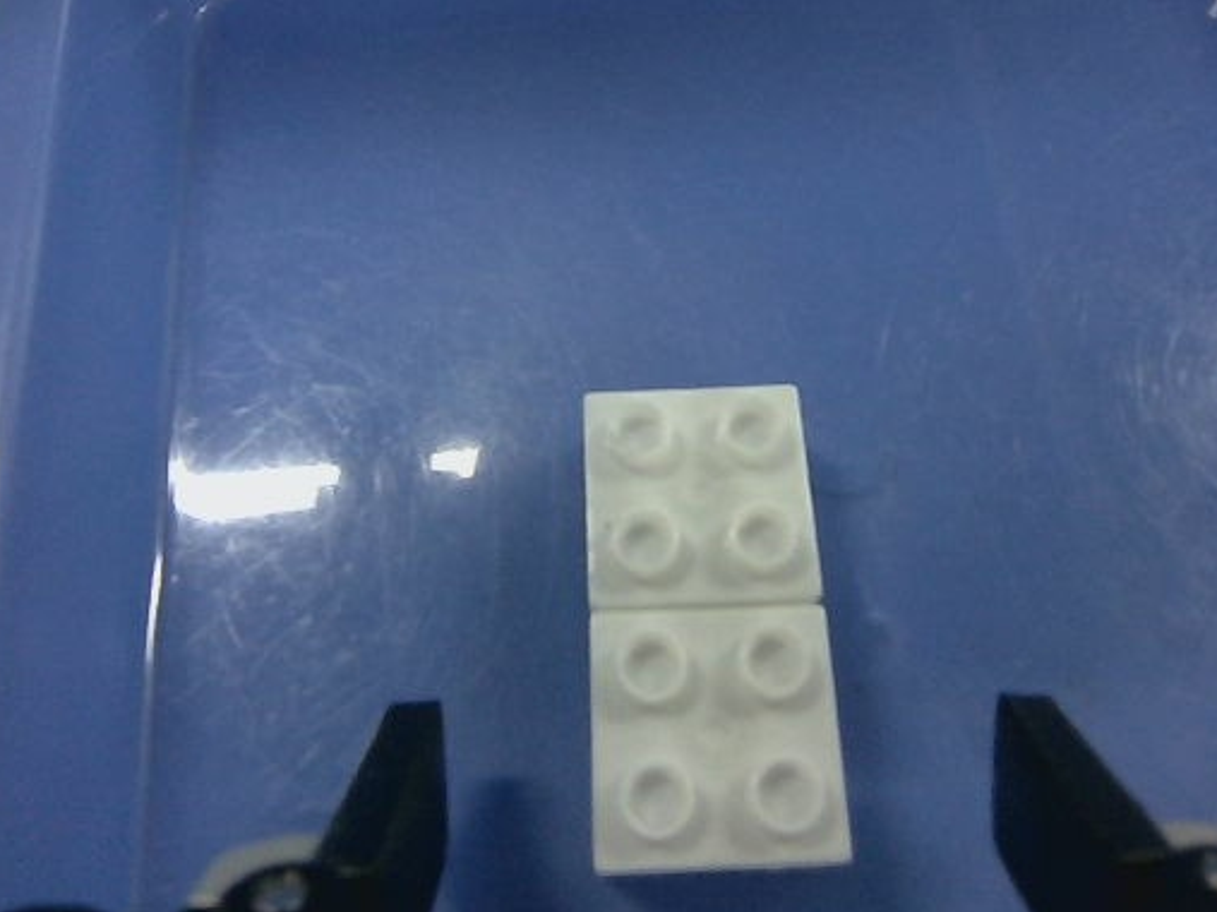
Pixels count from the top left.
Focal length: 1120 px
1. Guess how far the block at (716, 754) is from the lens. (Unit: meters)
0.143 meters
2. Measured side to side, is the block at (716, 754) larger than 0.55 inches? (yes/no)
Yes
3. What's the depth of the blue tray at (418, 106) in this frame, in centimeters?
21.4 centimeters
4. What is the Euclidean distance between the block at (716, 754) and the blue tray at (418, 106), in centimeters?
13.2 centimeters
